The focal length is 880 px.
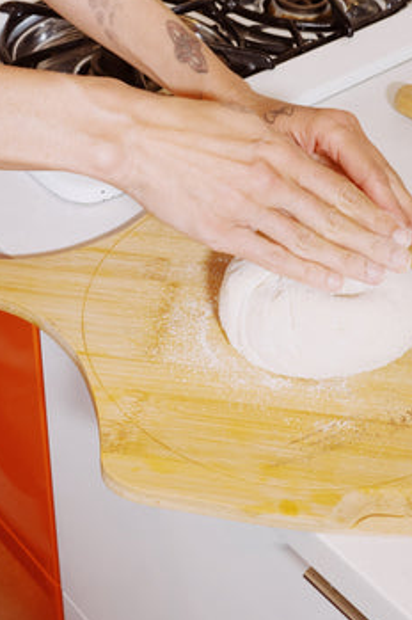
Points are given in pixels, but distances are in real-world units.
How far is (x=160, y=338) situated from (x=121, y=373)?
0.13 feet

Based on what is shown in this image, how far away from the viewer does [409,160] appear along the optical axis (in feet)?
2.55

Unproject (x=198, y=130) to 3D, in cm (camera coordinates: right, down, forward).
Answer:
(-1, -13, 64)

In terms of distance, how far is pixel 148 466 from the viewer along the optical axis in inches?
22.0

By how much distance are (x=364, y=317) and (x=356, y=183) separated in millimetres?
134

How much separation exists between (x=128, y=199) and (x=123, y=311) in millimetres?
135

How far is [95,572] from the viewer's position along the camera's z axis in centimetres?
88

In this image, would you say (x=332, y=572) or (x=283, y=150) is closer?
(x=332, y=572)

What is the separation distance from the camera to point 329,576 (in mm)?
548

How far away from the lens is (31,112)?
2.00 ft

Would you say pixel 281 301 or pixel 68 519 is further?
pixel 68 519

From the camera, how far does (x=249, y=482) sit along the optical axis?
1.79 ft

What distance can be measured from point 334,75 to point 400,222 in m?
0.27

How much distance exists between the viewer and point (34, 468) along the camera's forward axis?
88 centimetres

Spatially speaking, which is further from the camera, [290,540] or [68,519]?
[68,519]

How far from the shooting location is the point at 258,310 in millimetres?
611

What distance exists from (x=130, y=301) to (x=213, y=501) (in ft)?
0.59

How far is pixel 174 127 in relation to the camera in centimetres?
64

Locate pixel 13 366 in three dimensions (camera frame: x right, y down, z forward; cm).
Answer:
(-17, 5, 80)

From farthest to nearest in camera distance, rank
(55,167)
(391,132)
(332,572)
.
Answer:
(391,132)
(55,167)
(332,572)

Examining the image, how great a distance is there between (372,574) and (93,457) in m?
0.30

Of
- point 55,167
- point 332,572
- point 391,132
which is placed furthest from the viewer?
point 391,132

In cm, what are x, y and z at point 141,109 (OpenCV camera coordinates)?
(-5, -15, 63)
